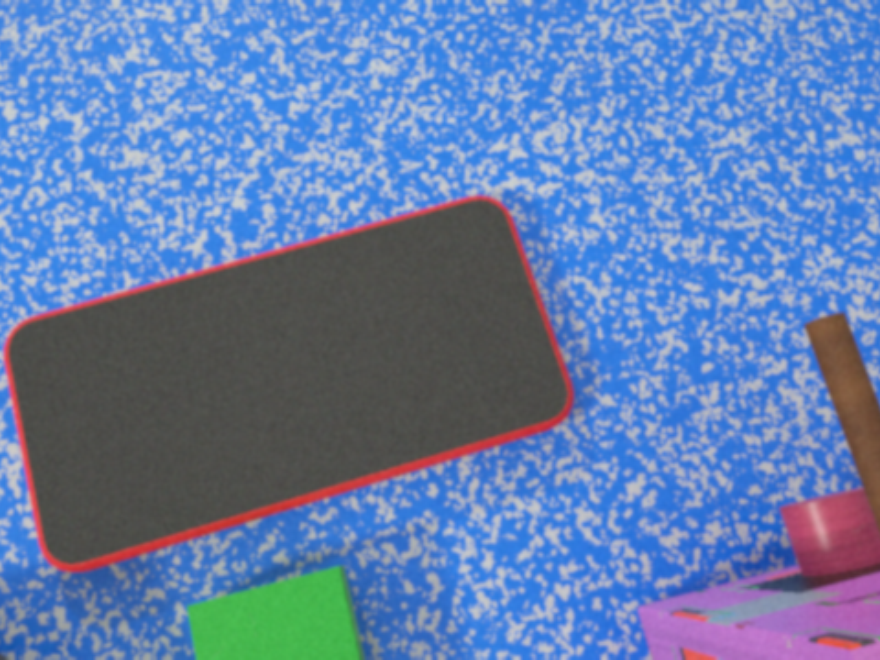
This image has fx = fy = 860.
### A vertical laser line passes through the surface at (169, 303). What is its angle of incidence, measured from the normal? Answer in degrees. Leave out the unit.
0

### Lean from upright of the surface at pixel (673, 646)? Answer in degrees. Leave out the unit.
0

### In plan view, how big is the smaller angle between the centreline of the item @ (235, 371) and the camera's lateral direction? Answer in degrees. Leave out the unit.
17

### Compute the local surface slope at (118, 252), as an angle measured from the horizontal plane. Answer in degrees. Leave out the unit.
0

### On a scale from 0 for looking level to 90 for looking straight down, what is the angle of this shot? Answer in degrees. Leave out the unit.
75

